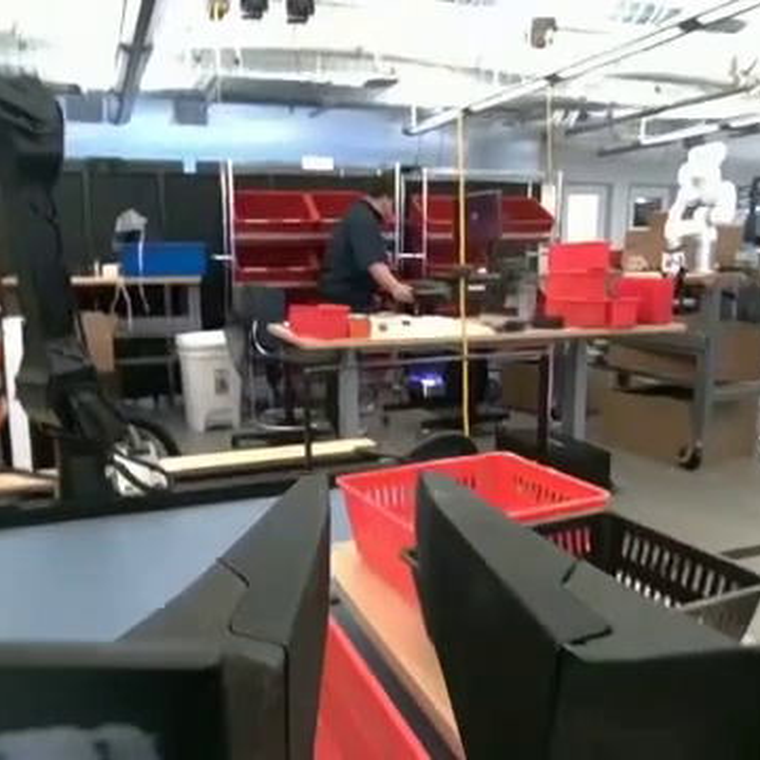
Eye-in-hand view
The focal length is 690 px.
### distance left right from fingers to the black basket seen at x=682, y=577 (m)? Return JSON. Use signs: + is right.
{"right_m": 0.199}

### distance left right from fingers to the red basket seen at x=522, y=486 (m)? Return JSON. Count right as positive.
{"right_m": 0.150}

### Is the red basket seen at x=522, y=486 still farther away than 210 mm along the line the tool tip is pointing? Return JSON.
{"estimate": true}

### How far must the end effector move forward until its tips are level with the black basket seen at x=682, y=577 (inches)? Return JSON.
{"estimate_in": 8.6}

